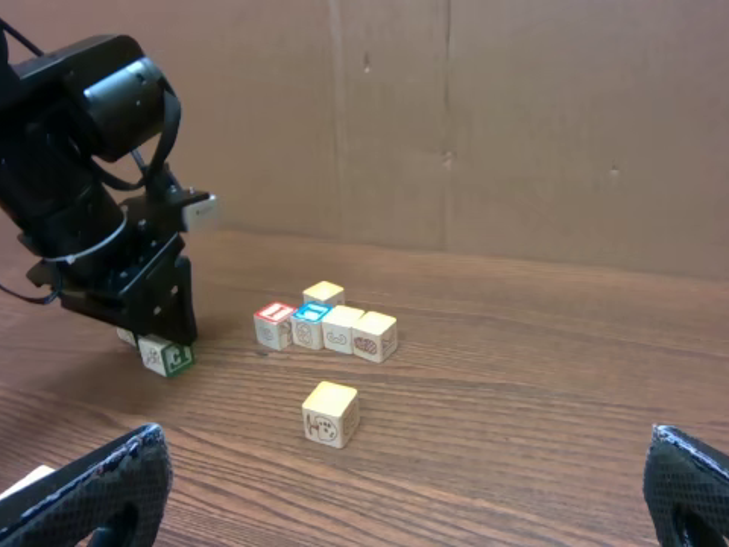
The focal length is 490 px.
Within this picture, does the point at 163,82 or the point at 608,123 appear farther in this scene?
the point at 608,123

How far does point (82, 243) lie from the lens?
13.45 inches

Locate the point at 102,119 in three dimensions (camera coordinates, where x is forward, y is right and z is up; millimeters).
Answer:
(317, -162, 96)

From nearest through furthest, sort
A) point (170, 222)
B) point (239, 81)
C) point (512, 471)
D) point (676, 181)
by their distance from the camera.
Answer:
point (512, 471) → point (170, 222) → point (676, 181) → point (239, 81)

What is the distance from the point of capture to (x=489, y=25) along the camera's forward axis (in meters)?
0.513

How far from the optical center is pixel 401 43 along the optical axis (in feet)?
1.829

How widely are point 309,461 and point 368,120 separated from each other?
16.48 inches

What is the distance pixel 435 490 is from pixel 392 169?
16.29 inches

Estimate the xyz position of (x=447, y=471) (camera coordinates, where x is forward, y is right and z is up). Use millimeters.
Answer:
(320, 55, -130)

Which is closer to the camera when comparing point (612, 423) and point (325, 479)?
point (325, 479)

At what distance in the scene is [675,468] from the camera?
3.16 inches

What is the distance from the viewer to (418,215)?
0.634m

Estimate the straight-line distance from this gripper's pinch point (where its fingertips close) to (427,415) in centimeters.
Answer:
28.7

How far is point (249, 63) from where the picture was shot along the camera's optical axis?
64.4 cm

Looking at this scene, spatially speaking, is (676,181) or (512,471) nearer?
(512,471)

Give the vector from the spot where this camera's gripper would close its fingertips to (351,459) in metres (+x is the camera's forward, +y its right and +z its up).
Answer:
(0.242, -0.016, -0.092)

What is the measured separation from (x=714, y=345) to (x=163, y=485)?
18.88 inches

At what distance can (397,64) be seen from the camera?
1.867 feet

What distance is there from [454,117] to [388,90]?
0.087m

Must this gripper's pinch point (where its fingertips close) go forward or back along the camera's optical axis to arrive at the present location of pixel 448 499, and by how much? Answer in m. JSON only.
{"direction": "forward", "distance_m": 0.206}

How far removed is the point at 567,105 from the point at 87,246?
468 mm

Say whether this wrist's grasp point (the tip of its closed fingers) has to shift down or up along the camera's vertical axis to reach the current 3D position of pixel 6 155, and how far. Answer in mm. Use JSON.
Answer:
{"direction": "up", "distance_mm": 102}

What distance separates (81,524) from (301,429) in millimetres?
303

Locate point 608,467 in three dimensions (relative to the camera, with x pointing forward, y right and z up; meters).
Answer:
(0.311, 0.161, -0.128)

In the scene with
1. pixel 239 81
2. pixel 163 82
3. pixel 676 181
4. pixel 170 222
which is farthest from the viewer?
pixel 239 81

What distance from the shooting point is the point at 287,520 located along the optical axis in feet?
0.975

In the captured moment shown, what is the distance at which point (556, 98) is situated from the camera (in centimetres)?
51.5
